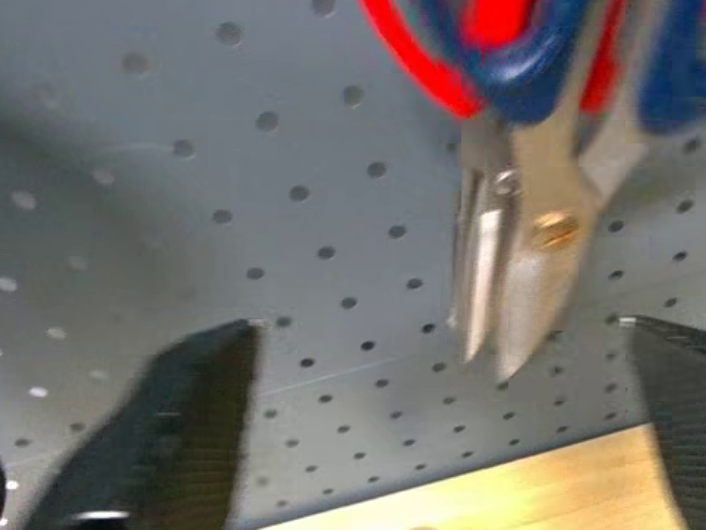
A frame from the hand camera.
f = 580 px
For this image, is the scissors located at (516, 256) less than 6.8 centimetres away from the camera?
No
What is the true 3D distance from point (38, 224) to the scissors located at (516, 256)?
Straight line: 136 millimetres.
